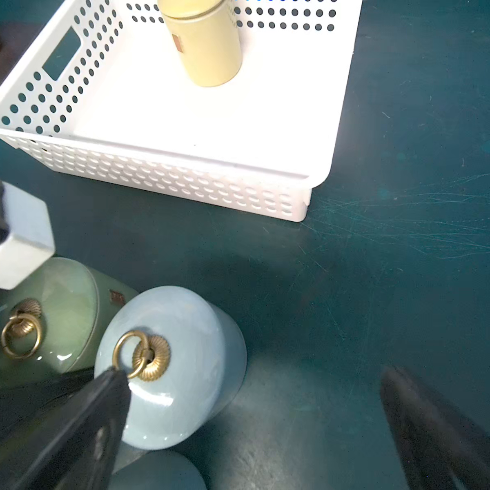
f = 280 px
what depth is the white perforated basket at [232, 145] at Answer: 32.3 centimeters.
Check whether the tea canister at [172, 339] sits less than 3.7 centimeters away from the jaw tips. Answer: No.
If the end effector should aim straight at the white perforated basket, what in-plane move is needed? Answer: Left: 2.3 centimeters; up: 3.1 centimeters.
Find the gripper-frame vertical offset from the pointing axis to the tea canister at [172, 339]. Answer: Down: 3.5 centimeters.
